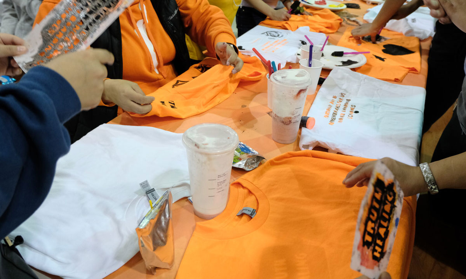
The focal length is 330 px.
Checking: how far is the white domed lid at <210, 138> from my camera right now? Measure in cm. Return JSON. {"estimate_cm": 54.9}
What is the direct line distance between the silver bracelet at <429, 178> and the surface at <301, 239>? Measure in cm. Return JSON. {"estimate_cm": 27.8}
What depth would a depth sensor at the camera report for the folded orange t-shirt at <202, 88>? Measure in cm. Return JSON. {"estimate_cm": 96.2}
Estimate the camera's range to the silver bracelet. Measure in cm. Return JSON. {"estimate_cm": 62.4}
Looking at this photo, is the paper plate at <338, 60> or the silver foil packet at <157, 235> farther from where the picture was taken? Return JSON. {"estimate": "paper plate"}
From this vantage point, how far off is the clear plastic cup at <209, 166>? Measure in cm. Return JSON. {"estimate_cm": 53.3}
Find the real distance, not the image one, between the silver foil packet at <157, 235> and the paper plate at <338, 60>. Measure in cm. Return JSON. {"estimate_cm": 94.2}
